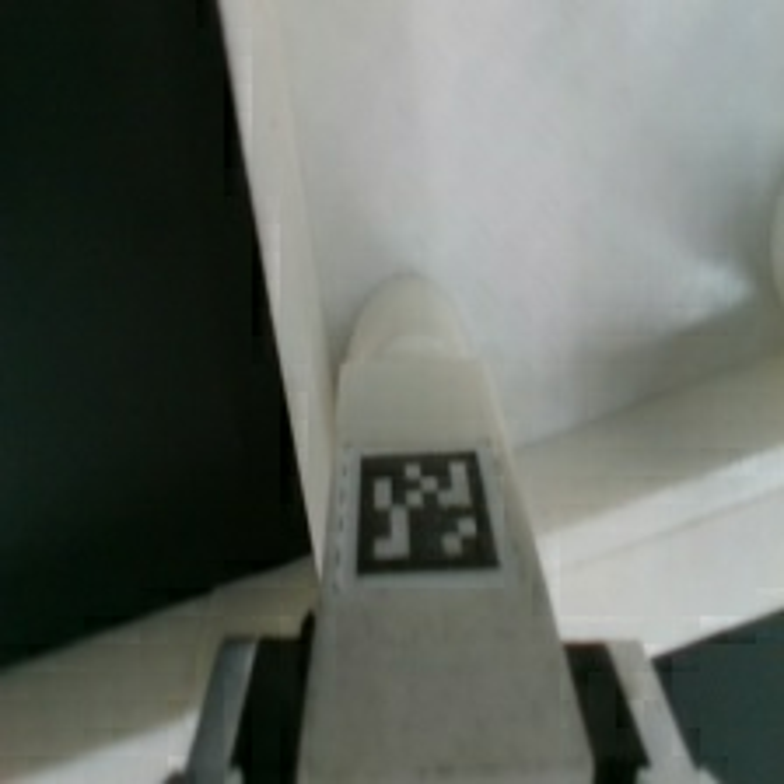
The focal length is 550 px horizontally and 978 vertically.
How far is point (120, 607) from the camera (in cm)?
15.9
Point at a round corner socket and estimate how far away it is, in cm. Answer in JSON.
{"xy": [411, 316], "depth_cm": 11.0}
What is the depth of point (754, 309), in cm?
15.2
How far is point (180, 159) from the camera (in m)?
0.134
